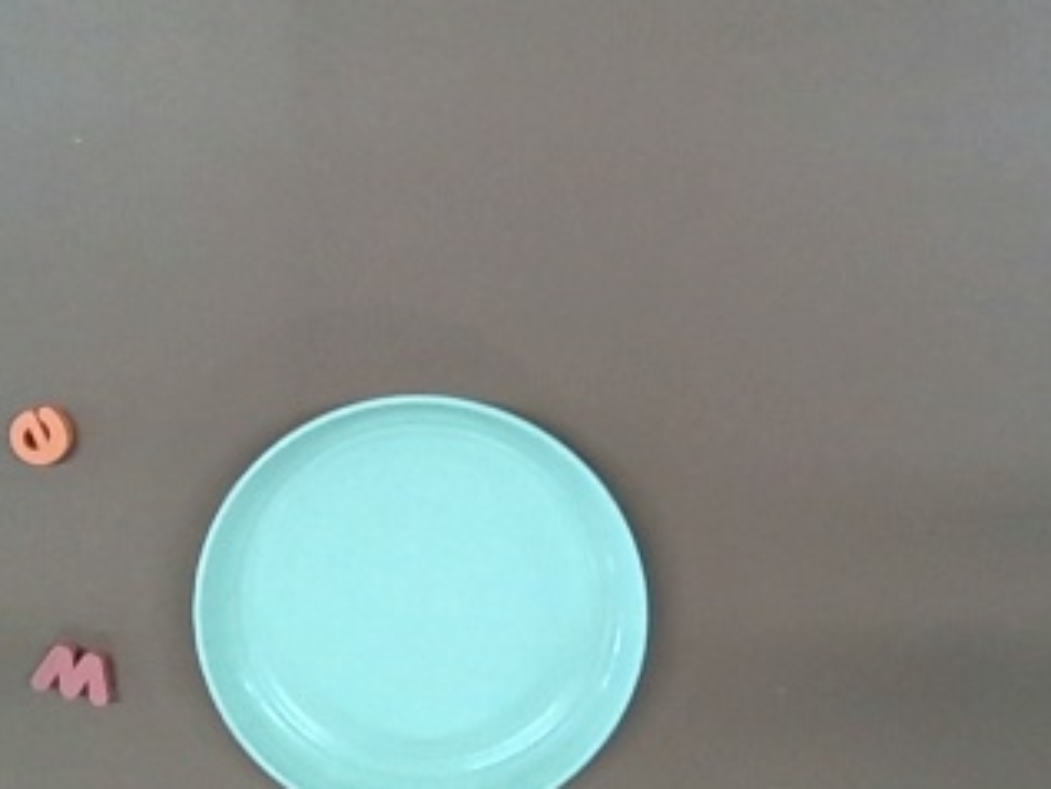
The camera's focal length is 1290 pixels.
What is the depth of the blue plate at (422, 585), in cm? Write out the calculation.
Physical size ≈ 19.8 cm
Opposite edges: (197, 613), (644, 613)
Size in pixels = 644 - 197 = 447 px
Distance from the camera = focal length · physical size / size in pixels = 1290 · 19.8 / 447 = 57.1 cm
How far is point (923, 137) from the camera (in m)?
0.553
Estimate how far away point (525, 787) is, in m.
0.584
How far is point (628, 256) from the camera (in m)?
0.562
